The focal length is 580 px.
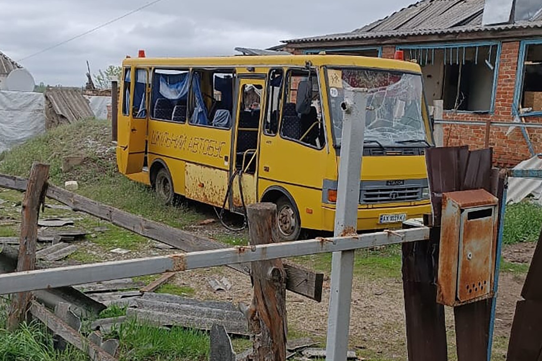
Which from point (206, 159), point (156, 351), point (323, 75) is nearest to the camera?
point (156, 351)

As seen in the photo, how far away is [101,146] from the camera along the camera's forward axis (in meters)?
13.8

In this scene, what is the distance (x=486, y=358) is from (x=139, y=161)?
8.89 metres

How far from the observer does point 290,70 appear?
25.3ft

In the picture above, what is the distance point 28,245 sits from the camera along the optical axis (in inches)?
160

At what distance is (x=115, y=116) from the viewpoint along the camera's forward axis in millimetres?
12729

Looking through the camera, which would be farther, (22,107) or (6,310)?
(22,107)

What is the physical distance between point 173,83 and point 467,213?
8348 millimetres

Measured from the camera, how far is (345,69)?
7.50m

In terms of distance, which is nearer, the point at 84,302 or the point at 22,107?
the point at 84,302

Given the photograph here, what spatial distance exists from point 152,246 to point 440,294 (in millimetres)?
6232

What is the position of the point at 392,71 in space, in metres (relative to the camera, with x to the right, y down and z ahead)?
(1.64, -1.47, 7.90)

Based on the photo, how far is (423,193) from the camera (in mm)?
7853

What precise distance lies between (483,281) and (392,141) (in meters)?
5.51

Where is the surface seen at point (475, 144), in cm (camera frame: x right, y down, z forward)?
(424, -75, 1232)

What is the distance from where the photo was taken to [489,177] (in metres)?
2.30

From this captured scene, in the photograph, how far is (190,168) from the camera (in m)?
9.40

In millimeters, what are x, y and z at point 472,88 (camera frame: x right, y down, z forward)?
(5235, -2393, 15367)

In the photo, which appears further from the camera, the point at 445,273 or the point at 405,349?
the point at 405,349

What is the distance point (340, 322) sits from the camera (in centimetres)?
202

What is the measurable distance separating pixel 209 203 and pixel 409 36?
22.3 feet

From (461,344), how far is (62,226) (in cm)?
774

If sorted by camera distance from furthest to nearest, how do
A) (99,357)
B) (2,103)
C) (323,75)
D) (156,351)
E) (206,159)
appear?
(2,103), (206,159), (323,75), (156,351), (99,357)
